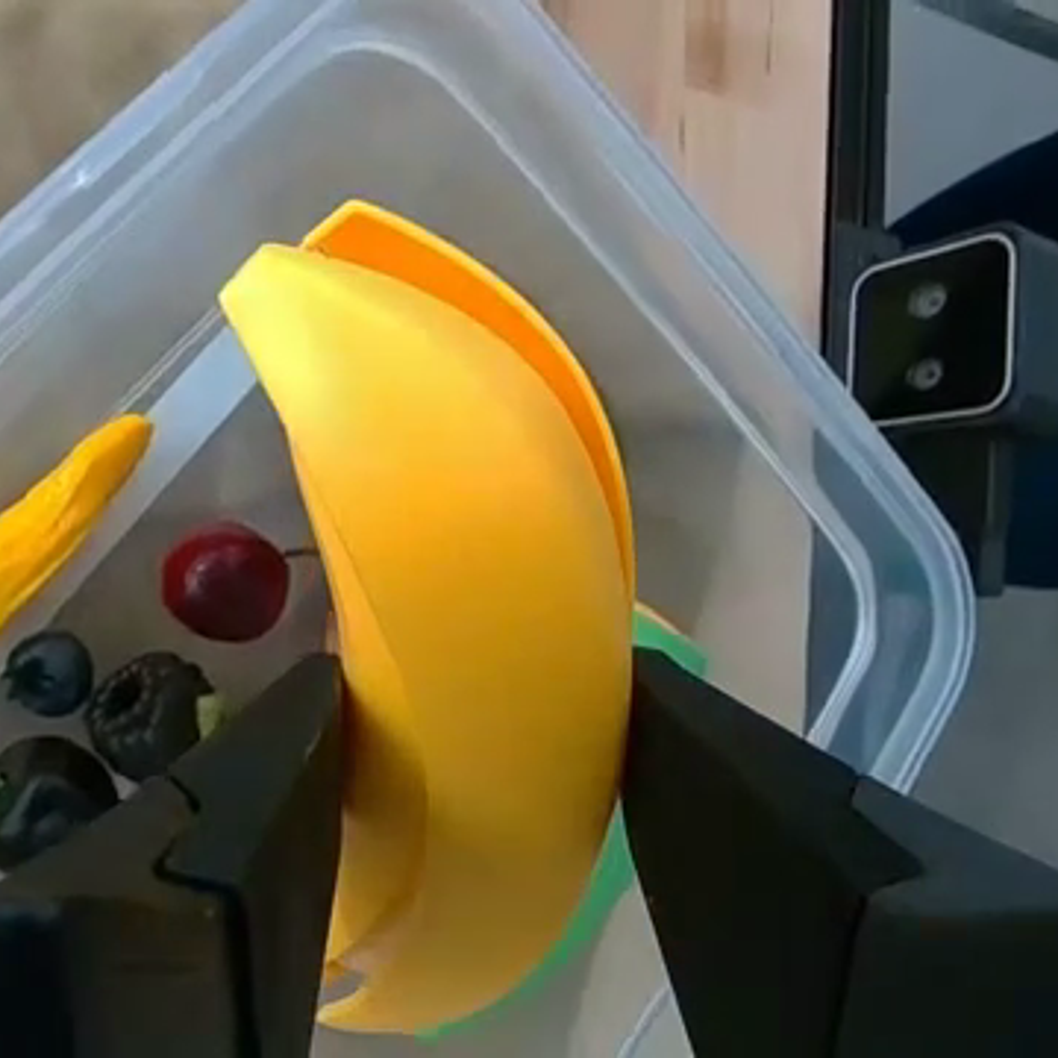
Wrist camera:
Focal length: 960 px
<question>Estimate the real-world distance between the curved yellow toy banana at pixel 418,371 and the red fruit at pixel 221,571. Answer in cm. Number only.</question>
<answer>10.1</answer>
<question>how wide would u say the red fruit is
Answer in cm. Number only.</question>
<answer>2.3</answer>
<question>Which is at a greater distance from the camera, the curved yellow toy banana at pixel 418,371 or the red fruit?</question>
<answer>red fruit</answer>
